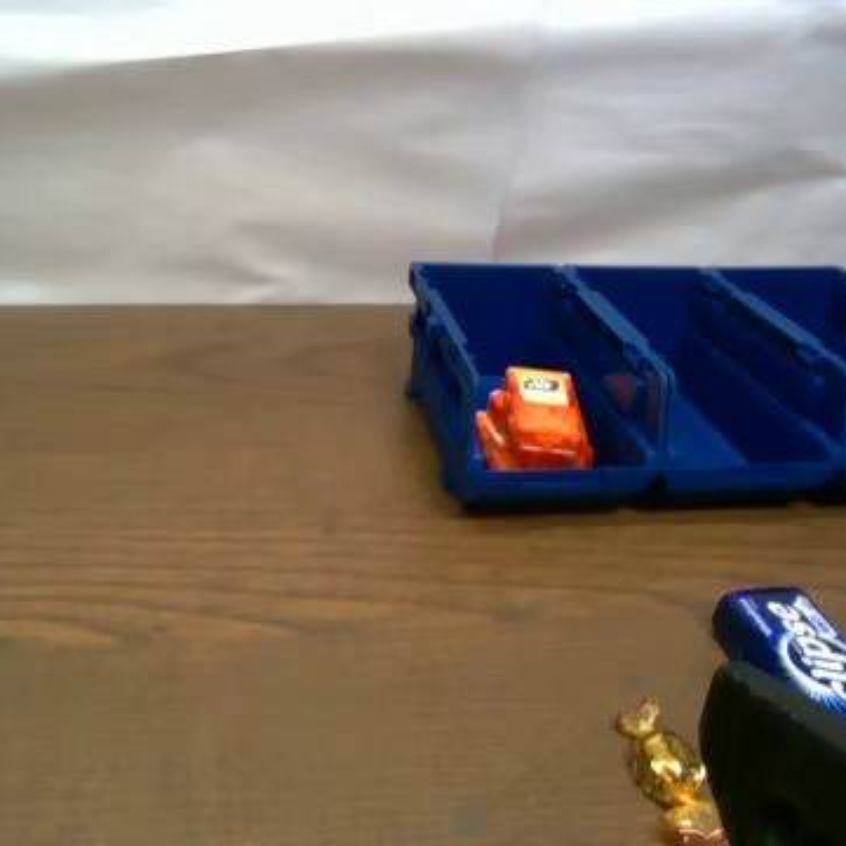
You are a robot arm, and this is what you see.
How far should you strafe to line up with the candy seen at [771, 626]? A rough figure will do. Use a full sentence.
Measured sideways from the fingers, the position of the candy seen at [771, 626] is 17 centimeters right.

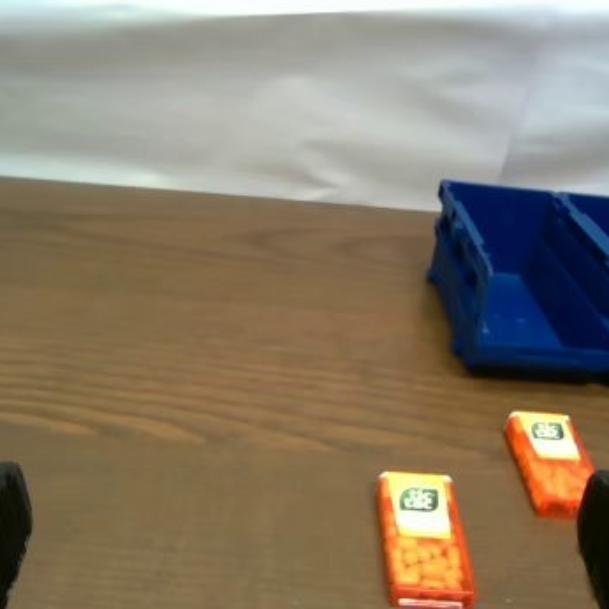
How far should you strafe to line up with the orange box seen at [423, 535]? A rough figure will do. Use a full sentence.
Measured sideways from the fingers, the position of the orange box seen at [423, 535] is 5 centimeters right.

